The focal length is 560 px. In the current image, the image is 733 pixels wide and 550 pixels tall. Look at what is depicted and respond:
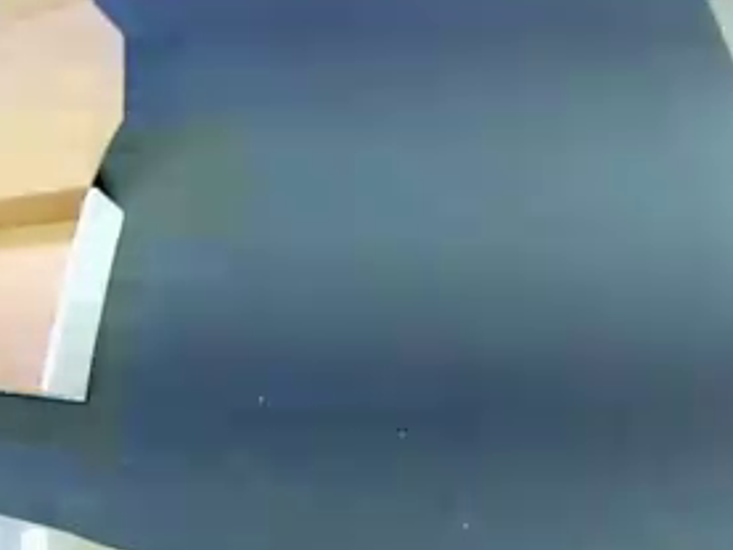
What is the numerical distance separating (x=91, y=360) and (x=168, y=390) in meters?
0.067

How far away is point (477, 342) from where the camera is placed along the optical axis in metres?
0.314

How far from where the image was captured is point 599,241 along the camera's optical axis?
12.76 inches

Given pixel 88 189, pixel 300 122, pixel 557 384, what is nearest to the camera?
pixel 557 384

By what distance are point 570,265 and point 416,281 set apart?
95mm

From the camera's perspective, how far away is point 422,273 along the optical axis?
0.332m

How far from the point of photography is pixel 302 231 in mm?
353

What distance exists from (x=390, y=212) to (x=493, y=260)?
0.231ft

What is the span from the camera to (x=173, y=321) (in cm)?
34.6

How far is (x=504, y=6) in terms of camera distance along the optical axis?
1.304 ft

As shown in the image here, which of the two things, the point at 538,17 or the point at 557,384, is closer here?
the point at 557,384

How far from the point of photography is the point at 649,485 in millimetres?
273

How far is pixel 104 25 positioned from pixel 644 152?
369 millimetres

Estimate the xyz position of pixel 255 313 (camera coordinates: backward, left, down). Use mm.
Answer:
(-339, 69, 23)

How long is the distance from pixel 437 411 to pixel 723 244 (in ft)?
0.726

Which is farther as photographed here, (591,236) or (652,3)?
(652,3)

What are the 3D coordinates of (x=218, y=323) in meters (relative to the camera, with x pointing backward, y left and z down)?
(-0.340, 0.093, 0.030)

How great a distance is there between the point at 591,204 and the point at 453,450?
0.576 ft

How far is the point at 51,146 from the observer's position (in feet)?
1.108

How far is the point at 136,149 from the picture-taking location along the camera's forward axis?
0.400 m

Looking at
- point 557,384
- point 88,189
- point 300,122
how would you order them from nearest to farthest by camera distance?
1. point 557,384
2. point 88,189
3. point 300,122

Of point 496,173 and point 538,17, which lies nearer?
point 496,173

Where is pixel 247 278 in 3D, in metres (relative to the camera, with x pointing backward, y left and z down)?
(-0.348, 0.075, 0.002)
